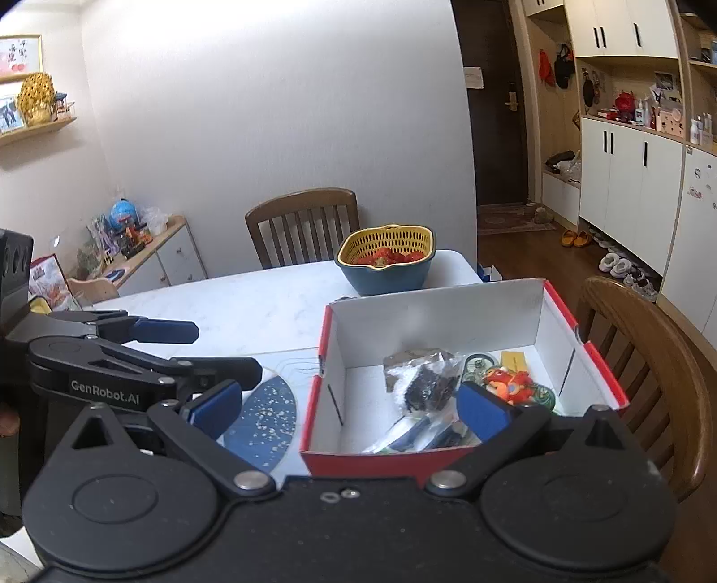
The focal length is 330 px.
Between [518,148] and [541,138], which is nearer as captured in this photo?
[541,138]

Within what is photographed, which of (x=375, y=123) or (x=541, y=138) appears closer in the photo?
(x=375, y=123)

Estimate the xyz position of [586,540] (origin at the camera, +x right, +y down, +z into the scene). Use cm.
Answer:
(3.8, 3.8, 3.3)

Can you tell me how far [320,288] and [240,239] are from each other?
0.931 metres

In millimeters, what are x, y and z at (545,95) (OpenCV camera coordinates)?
(1720, -1862, 2141)

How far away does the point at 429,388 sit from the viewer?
305mm

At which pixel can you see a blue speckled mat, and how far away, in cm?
(265,417), 41.5 cm

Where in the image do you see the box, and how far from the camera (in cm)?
(579, 374), 29.1 cm

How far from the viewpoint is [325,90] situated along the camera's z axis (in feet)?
3.630

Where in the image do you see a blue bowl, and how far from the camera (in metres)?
(385,280), 0.556 metres

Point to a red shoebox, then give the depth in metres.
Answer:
[448, 314], 0.412 metres

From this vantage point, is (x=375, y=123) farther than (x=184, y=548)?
Yes

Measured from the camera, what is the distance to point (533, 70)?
2.032 metres

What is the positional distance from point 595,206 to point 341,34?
6.798 ft

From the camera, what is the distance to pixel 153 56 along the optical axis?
934 millimetres

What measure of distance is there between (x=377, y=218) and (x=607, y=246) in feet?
6.204

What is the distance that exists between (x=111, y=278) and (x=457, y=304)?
1.100 m

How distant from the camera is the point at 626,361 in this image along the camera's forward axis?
448 millimetres

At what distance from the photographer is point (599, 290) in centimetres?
49.2

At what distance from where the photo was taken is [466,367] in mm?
402

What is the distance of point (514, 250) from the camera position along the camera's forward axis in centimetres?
225.5
